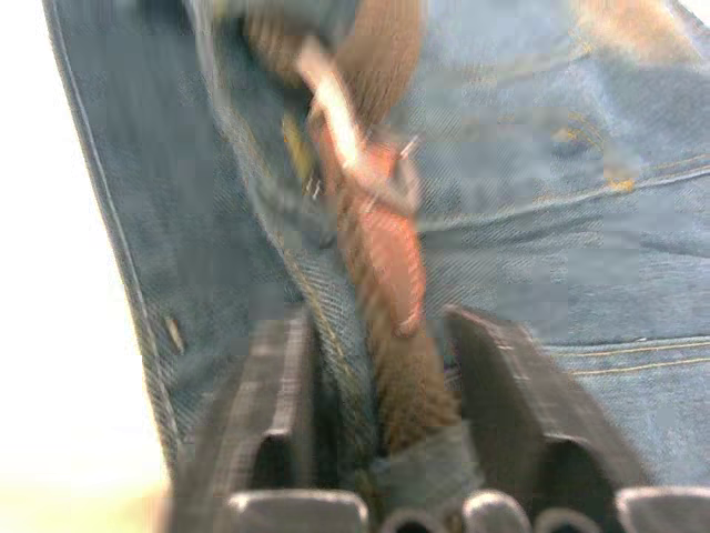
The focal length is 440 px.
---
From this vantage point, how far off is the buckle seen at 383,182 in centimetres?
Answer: Roughly 10.3 cm.
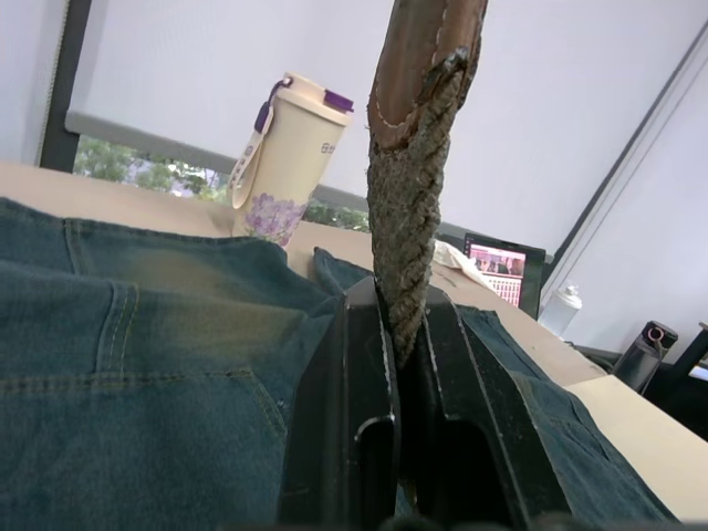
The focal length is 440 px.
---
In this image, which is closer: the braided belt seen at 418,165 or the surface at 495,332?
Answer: Should be the braided belt seen at 418,165.
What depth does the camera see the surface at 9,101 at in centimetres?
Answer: Roughly 54.5 cm from the viewpoint.
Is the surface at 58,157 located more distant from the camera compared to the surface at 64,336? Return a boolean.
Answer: True
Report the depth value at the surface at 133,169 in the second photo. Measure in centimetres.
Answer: Somewhere near 67.6 cm.
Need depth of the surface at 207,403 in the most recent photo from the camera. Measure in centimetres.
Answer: Maybe 23.7 cm.
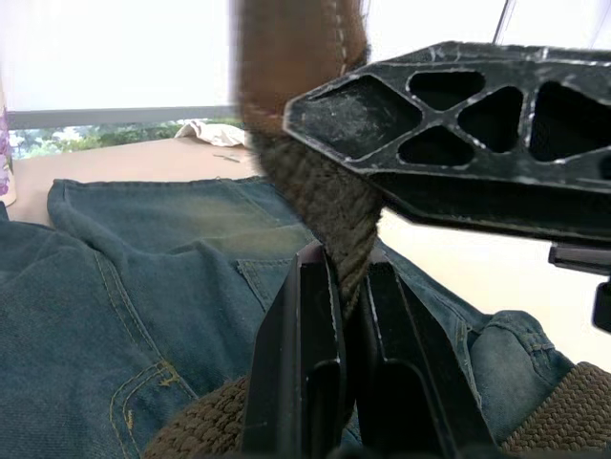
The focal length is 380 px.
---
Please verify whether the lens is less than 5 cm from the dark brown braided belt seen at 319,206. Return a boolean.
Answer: False
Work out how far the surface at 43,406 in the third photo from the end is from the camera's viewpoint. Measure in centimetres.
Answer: I'd say 9.5 cm.
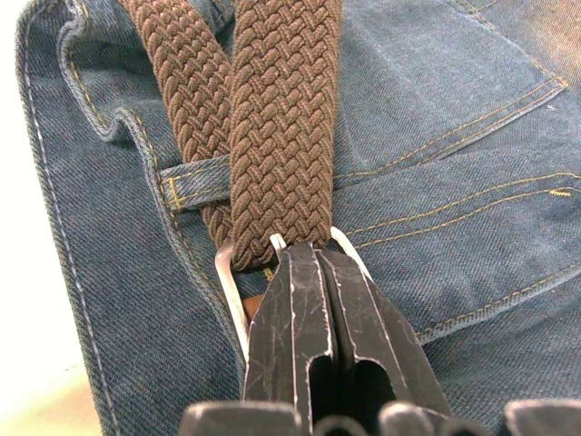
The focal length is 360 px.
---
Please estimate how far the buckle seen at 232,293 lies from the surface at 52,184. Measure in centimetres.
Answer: roughly 7.2 cm
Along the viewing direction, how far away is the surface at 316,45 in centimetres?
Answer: It's roughly 11.0 cm from the lens.
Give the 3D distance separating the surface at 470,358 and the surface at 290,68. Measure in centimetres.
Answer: approx 10.6 cm
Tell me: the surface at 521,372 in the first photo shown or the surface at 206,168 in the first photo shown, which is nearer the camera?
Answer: The surface at 521,372 in the first photo shown is in front.
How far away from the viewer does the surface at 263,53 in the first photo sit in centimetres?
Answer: I'd estimate 11.0 cm.
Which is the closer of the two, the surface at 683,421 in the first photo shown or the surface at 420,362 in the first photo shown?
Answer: The surface at 420,362 in the first photo shown sits closer.
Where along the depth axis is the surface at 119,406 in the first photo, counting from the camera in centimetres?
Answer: About 10.0 cm.
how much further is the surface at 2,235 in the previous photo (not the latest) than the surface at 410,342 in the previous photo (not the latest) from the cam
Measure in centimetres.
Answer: I'd say 21.2 cm.
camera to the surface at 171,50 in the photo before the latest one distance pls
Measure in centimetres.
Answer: About 80.6 cm.
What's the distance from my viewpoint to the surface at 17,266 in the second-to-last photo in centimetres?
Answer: It's 24.4 cm away.
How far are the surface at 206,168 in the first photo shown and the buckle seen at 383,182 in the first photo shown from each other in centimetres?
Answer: Around 4.5 cm.
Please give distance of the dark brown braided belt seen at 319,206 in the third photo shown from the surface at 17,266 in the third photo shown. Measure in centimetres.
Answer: Close to 25.9 cm.
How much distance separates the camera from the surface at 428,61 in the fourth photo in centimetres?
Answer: Somewhere near 18.9 cm.
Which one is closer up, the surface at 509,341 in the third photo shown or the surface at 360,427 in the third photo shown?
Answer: Pretty sure it's the surface at 360,427 in the third photo shown.
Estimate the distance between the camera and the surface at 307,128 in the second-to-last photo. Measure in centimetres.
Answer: It's roughly 6.8 cm from the lens.
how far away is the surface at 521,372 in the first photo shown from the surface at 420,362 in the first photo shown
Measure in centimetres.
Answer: 2.9 cm or so.
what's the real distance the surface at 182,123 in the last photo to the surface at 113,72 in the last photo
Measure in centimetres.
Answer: Looks like 4.8 cm.
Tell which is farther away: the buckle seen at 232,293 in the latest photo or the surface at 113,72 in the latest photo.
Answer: My answer is the surface at 113,72 in the latest photo.
